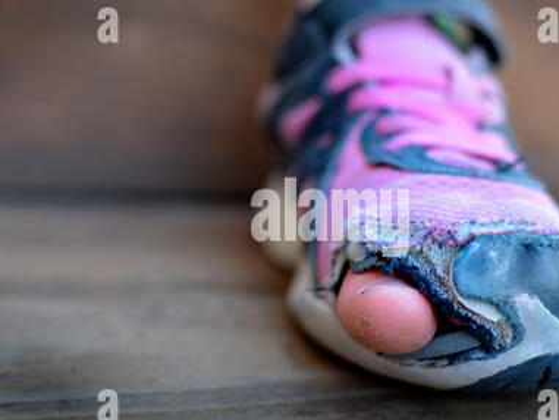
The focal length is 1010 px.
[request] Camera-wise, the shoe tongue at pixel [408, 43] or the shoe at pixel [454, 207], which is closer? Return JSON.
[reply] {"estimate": "shoe"}
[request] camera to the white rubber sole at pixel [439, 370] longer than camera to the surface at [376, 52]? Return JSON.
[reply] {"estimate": false}
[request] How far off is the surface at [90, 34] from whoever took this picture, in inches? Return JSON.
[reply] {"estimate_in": 17.5}
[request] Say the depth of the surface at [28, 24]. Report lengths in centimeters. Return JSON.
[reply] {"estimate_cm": 43.8}
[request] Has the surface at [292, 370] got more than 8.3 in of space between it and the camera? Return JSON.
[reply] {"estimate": true}
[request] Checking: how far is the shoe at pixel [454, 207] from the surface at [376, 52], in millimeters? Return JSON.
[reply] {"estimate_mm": 100}
